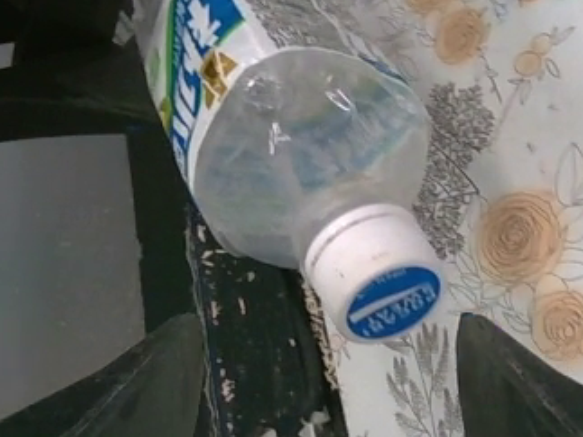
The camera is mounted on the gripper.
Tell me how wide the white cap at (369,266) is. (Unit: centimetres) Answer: 2.9cm
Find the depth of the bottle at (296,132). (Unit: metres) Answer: 0.182m
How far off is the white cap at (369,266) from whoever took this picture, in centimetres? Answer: 16.0cm
